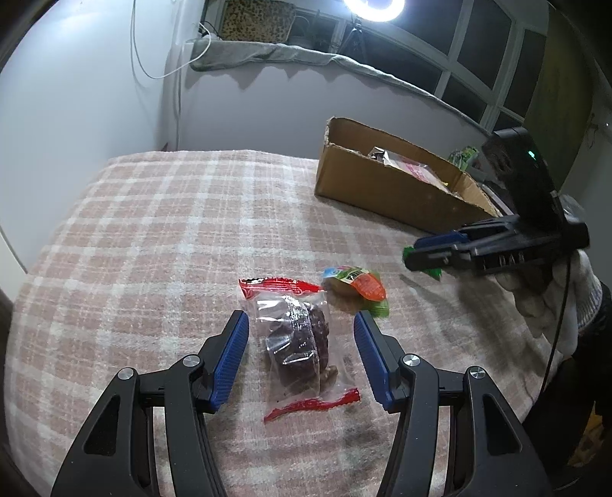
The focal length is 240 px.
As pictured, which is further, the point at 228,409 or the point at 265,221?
the point at 265,221

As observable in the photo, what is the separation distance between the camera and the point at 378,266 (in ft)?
0.68

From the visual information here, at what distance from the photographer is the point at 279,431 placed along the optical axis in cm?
9.8

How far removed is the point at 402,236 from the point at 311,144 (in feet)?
1.94

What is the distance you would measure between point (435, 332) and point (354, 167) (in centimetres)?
17.6

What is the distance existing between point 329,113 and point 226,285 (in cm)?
69.7

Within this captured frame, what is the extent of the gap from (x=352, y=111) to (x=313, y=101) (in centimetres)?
13.6

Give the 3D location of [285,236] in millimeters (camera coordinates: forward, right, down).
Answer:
(206, -14, -16)

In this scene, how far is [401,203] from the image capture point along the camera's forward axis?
246mm

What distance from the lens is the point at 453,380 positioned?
0.07 meters

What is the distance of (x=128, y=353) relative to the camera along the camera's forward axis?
104 mm

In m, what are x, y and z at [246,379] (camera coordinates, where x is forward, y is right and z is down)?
(0.116, -0.031, 0.070)

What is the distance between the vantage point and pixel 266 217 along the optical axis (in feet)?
0.72

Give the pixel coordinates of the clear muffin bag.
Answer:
(302, 339)

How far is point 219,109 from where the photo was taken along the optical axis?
573mm

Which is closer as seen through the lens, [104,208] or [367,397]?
[367,397]

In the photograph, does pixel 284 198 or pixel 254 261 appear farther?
pixel 284 198

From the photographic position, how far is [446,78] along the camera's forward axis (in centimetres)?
114.9
